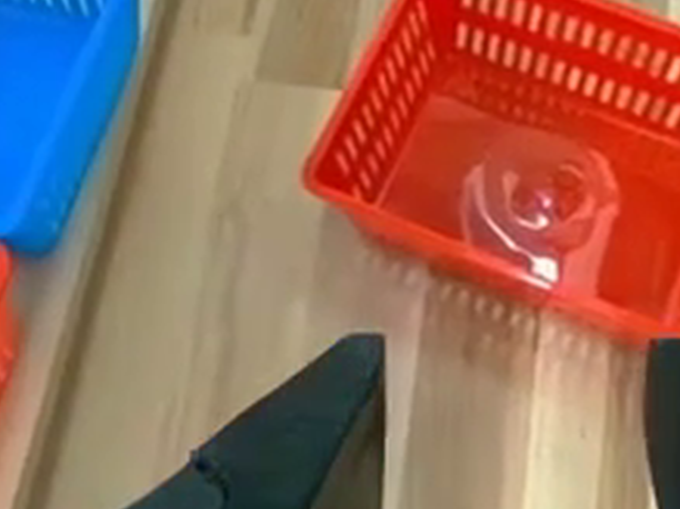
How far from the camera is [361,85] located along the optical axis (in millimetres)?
354

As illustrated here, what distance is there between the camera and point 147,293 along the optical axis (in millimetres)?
391

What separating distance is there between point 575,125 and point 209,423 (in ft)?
0.606

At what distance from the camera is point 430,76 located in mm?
407

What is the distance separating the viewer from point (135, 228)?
40.0cm

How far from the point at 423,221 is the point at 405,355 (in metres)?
0.053

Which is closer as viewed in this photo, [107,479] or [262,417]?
[262,417]

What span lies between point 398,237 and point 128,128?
0.431ft

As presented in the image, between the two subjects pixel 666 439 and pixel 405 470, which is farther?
pixel 405 470

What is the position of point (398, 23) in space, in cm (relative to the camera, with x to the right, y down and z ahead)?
(2.2, -8.5, 36.5)

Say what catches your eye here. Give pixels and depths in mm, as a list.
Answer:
- red basket (563,187): 393 mm

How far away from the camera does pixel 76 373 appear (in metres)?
0.382

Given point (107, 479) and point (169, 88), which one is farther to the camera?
point (169, 88)

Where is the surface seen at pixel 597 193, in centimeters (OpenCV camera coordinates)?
(10.3, -2.4, 39.1)

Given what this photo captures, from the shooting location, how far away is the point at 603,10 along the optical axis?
35.9 cm

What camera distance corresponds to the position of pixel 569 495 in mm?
354

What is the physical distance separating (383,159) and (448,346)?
76mm

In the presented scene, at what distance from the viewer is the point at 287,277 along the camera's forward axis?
0.389m
